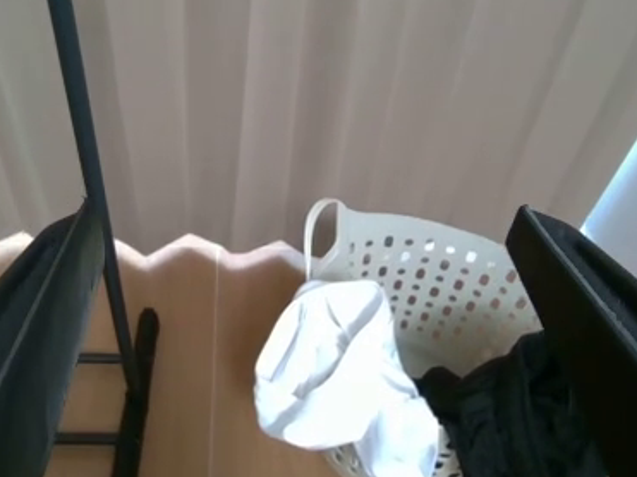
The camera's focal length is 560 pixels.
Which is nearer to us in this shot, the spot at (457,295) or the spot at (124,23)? The spot at (124,23)
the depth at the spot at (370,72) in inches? Approx. 39.6in
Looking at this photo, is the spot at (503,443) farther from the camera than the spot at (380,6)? No
